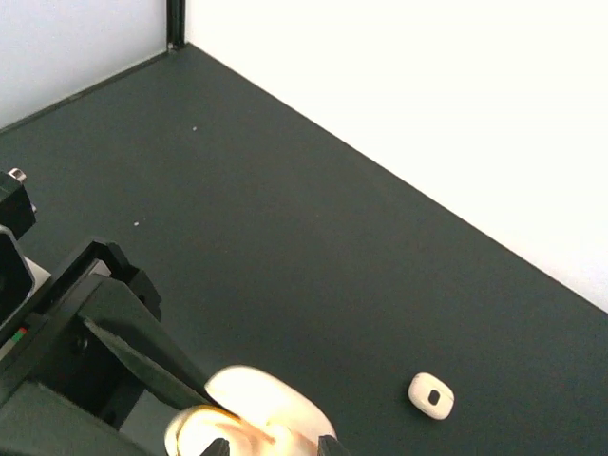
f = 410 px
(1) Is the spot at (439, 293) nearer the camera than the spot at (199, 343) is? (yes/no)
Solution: no
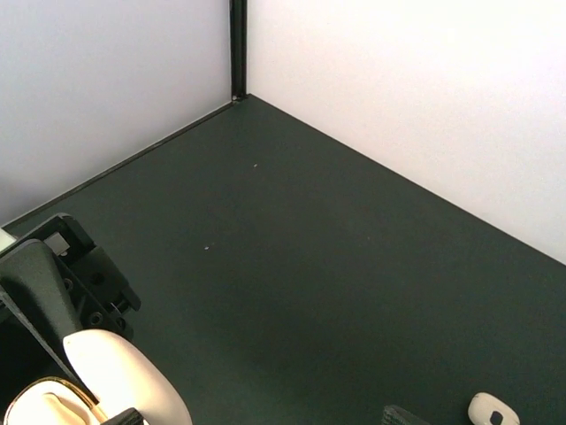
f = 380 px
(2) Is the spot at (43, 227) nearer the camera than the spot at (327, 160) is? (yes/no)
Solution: yes
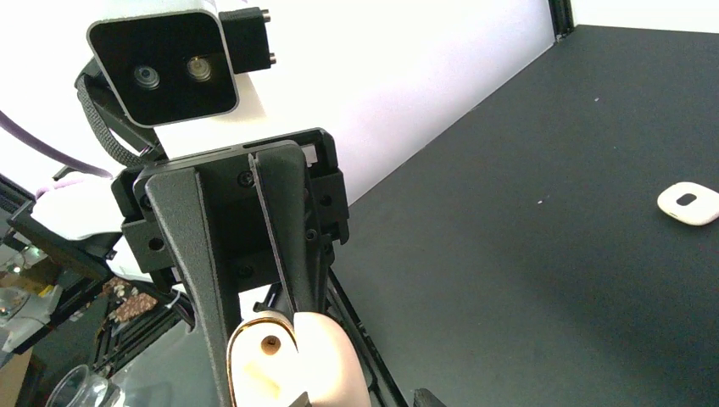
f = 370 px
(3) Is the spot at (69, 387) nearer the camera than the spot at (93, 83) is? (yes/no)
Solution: no
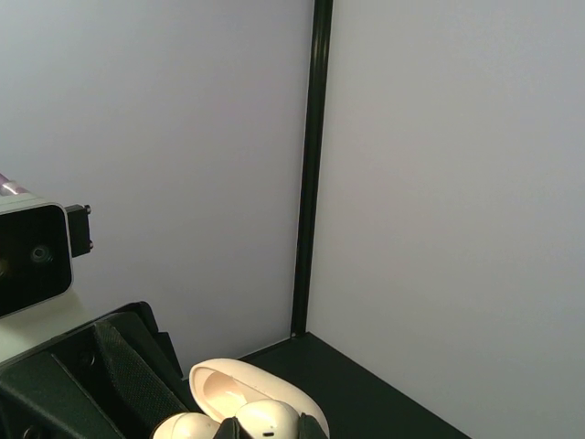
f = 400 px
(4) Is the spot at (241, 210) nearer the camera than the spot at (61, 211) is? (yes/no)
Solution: no
